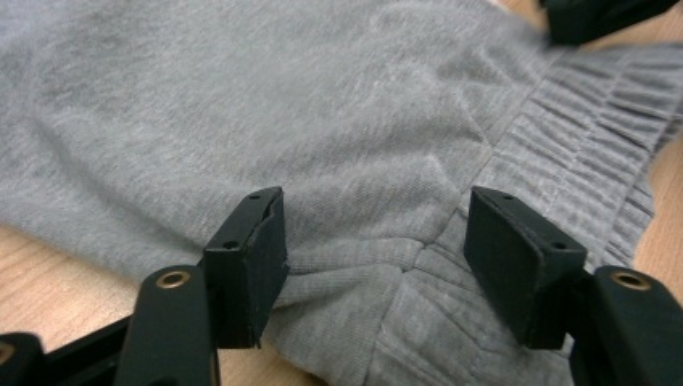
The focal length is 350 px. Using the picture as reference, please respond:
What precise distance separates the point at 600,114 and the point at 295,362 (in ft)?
0.538

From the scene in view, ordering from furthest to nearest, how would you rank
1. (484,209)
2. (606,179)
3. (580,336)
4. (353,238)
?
(606,179), (353,238), (484,209), (580,336)

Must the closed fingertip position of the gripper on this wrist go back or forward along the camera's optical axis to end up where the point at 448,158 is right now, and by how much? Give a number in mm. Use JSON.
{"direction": "forward", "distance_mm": 21}

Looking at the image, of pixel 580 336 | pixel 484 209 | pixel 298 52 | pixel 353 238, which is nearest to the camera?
pixel 580 336

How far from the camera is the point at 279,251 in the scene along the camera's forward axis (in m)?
0.093

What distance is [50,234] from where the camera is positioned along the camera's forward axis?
3.79 inches

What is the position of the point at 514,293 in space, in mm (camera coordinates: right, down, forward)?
(37, 22, 75)

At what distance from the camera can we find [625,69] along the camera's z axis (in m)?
0.168

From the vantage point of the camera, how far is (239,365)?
8.6 cm

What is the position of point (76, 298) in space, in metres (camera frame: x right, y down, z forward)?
(-0.078, 0.031, 0.102)

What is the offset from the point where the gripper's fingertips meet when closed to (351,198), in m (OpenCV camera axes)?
(-0.006, -0.006, 0.002)

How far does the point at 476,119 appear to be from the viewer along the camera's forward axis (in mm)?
146

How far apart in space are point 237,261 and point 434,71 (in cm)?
12.8

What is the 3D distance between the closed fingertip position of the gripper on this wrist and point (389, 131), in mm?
38

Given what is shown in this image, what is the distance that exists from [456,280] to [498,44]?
13.1 cm

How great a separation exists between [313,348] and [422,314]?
0.098 feet

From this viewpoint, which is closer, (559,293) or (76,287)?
(559,293)

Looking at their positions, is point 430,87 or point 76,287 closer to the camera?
point 76,287

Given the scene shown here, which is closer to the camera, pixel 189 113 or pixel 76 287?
pixel 76 287

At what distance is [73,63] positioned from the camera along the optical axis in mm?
136

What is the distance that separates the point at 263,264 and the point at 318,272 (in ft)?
0.080

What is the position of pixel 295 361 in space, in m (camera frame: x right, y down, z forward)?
(-0.012, 0.044, 0.090)

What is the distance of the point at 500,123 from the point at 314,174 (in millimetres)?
85

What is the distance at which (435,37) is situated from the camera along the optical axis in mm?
167

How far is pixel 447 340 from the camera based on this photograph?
0.090 meters

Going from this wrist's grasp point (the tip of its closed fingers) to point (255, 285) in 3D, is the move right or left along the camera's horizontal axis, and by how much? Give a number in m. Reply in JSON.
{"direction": "left", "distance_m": 0.028}

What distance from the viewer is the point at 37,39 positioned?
0.440 feet
